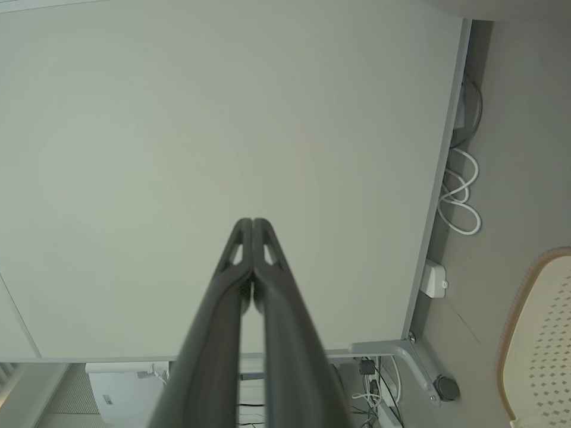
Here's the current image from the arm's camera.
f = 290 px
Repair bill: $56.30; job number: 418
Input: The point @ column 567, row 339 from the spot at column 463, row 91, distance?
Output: 539 mm
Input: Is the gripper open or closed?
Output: The gripper is closed, or very nearly so, with its fingertips together.
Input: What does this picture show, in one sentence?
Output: A dark gripper is held over a plain, pale tabletop with nothing on it, with grey floor and some cables visible beyond its edge.
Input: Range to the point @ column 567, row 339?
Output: 435 mm
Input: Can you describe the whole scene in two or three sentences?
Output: A large pale tabletop with a bare surface fills most of the view, with a dark two-fingered gripper reaching in from the bottom. To the right is a grey floor with a looped white cable and a small white block, plus a cream perforated object with a tan rim. More cables and a white box can be seen past the table's lower edge.
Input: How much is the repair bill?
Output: $56.30
